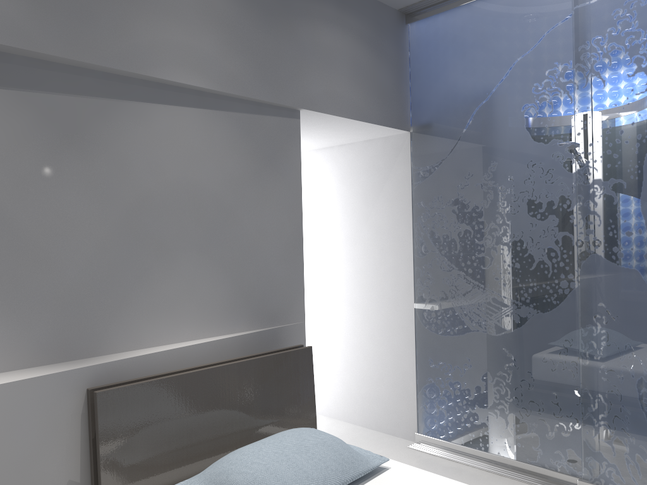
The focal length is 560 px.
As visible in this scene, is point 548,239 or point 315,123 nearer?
point 548,239

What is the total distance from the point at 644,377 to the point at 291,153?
2.00m

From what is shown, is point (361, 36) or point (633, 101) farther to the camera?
point (361, 36)

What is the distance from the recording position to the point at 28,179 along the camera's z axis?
77.9 inches

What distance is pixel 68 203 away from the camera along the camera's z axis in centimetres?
207

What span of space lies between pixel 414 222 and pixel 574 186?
3.29 feet

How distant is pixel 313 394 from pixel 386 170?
1.69m

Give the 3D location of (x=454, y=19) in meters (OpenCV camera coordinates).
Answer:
(0.78, -1.32, 3.32)

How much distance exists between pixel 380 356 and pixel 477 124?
1.64 m

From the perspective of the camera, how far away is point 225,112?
102 inches

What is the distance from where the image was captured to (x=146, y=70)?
88.1 inches

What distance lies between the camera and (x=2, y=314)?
192 cm

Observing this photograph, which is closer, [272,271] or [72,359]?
[72,359]

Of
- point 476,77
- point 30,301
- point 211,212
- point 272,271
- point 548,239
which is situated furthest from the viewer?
point 476,77

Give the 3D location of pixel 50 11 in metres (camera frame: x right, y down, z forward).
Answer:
(-0.96, -0.81, 1.97)

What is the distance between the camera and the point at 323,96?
300 cm

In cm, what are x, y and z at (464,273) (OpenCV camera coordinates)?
(83, 18, 331)

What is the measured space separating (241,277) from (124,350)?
2.08 feet

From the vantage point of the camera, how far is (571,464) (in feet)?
9.50

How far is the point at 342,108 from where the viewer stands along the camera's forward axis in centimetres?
311

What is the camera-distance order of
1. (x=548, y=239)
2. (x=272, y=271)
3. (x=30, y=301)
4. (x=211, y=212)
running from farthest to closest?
1. (x=548, y=239)
2. (x=272, y=271)
3. (x=211, y=212)
4. (x=30, y=301)

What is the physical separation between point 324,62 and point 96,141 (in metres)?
1.35

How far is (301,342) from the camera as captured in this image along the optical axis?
2.89 metres
